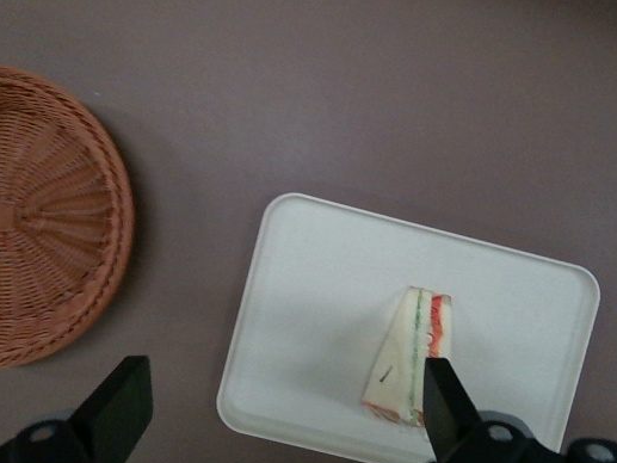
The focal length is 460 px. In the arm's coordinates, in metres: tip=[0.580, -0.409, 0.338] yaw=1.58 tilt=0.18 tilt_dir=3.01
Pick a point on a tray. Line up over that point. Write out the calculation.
Tray: at (334, 267)
Spot straight below the gripper: (305, 267)
Gap right in the image ≈ 0.032 m
Gap up in the image ≈ -0.001 m
Image right, in the arm's axes = (cos(yaw), sin(yaw)) = (cos(1.58), sin(1.58)) = (-0.009, 1.000)
Image up, in the arm's axes = (-sin(yaw), cos(yaw)) = (-1.000, -0.009)
Move = gap right · image right + gap up · image up = 0.032 · (-0.009, 1.000) + (-0.001) · (-1.000, -0.009) = (0.001, 0.032) m
New position = tip + move = (0.580, -0.409) + (0.001, 0.032) = (0.581, -0.377) m
Distance to move = √(0.001² + 0.032²) = 0.032 m
Lined up already (within 0.02 m)? 0.032 ≥ 0.02, so no
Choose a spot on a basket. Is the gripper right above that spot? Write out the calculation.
Basket: at (37, 209)
Spot straight below the gripper: (305, 267)
Gap right in the image ≈ -0.277 m
Gap up in the image ≈ 0.065 m
Image right, in the arm's axes = (cos(yaw), sin(yaw)) = (cos(1.58), sin(1.58)) = (-0.009, 1.000)
Image up, in the arm's axes = (-sin(yaw), cos(yaw)) = (-1.000, -0.009)
Move = gap right · image right + gap up · image up = -0.277 · (-0.009, 1.000) + 0.065 · (-1.000, -0.009) = (-0.063, -0.278) m
New position = tip + move = (0.580, -0.409) + (-0.063, -0.278) = (0.517, -0.687) m
Distance to move = √((-0.063)² + (-0.278)²) = 0.285 m
Lined up (within 0.02 m)? 0.285 ≥ 0.02, so no
